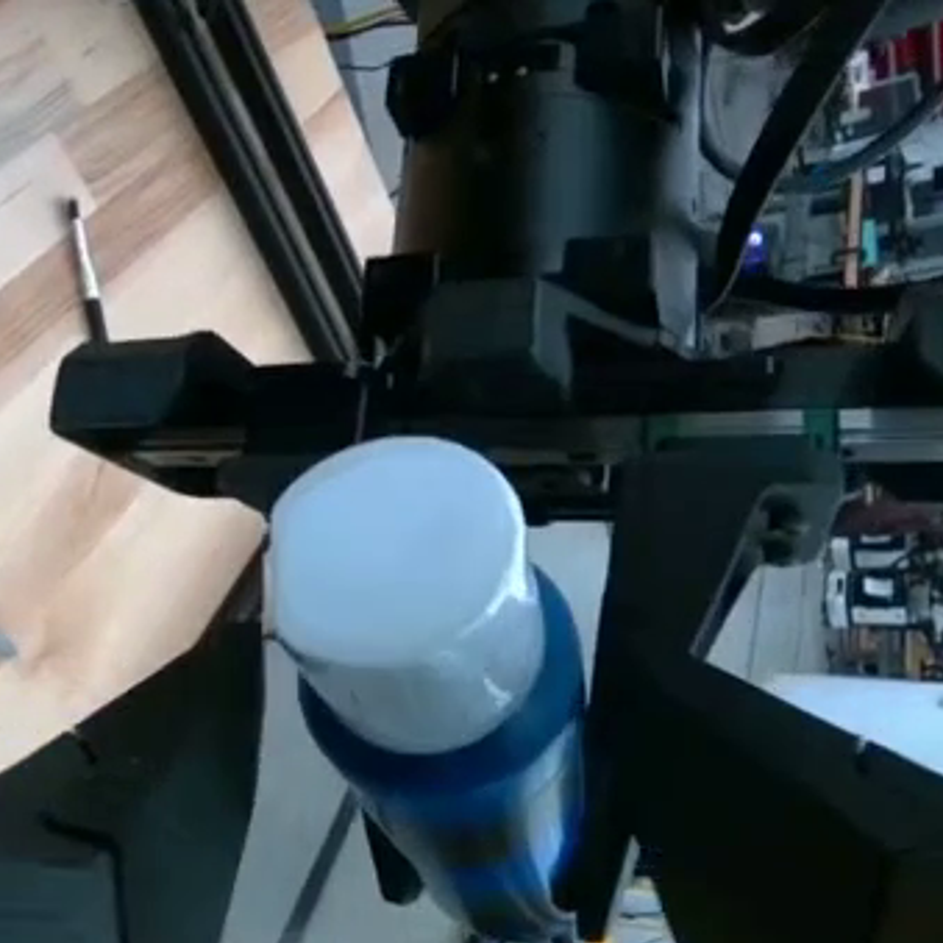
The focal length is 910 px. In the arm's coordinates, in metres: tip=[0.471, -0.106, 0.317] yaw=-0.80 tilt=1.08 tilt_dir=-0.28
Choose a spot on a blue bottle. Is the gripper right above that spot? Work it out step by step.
Blue bottle: at (440, 669)
Going straight down, the gripper lands at: (437, 659)
Offset right in the picture ~ -0.021 m
Offset up in the picture ~ 0.000 m
Picture right, in the arm's axes = (cos(yaw), sin(yaw)) = (cos(-0.80), sin(-0.80)) = (0.697, -0.717)
Picture up, in the arm's axes = (-sin(yaw), cos(yaw)) = (0.717, 0.697)
Move = offset right * picture right + offset up * picture up = -0.021 * (0.697, -0.717) + 0.000 * (0.717, 0.697) = (-0.015, 0.015) m
New position = tip + move = (0.471, -0.106) + (-0.015, 0.015) = (0.456, -0.091) m
Length of the move = sqrt((-0.015)**2 + 0.015**2) = 0.021 m
Lined up (within 0.02 m)? 0.021 >= 0.02, so no
